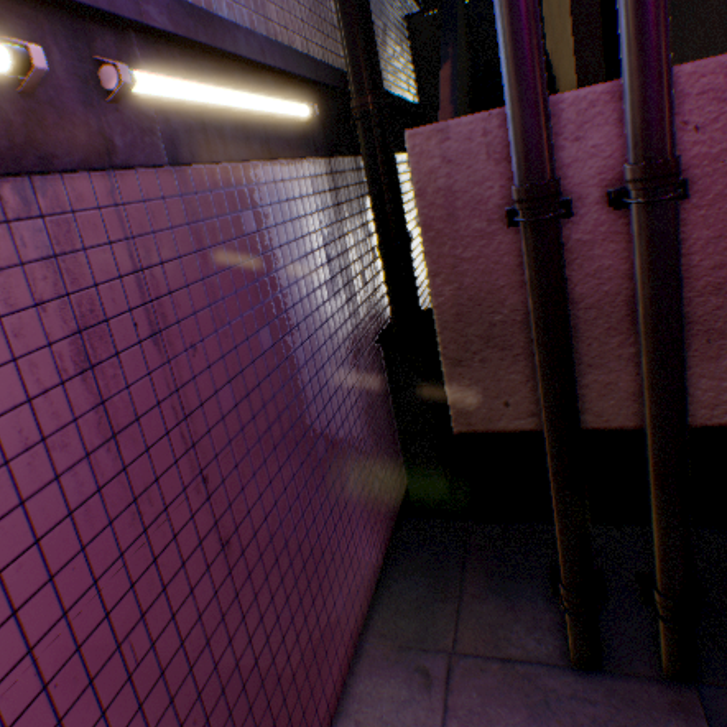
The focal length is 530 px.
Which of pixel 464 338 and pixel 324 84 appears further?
pixel 324 84

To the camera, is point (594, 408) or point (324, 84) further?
point (324, 84)

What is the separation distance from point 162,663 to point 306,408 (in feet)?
5.88

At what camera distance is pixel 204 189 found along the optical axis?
2619 millimetres

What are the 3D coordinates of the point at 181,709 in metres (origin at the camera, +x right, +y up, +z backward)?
(-0.76, -1.41, -2.26)

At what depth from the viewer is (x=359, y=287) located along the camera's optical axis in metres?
5.03

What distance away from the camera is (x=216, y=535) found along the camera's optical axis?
2.56 metres

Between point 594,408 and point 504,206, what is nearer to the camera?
point 504,206

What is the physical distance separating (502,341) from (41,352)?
2692 mm

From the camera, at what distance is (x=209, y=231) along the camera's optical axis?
2.64 meters

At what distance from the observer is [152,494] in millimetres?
2143

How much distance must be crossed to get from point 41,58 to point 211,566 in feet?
7.13

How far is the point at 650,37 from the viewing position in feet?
7.72

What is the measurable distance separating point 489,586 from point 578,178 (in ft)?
10.7

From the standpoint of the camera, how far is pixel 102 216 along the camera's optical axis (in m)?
1.94

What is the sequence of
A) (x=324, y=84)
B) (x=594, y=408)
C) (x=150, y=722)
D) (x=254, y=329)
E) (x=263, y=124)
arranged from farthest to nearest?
(x=324, y=84), (x=594, y=408), (x=263, y=124), (x=254, y=329), (x=150, y=722)

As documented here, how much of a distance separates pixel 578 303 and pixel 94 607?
116 inches

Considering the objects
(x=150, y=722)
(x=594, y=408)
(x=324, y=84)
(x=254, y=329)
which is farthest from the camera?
(x=324, y=84)

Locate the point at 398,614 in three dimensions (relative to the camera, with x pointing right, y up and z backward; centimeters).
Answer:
(26, -198, -444)

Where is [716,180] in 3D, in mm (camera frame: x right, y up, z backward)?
(1880, 997, -2883)

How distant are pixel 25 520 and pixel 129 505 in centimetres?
45

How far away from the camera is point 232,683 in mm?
2622

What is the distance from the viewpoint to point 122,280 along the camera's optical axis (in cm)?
203
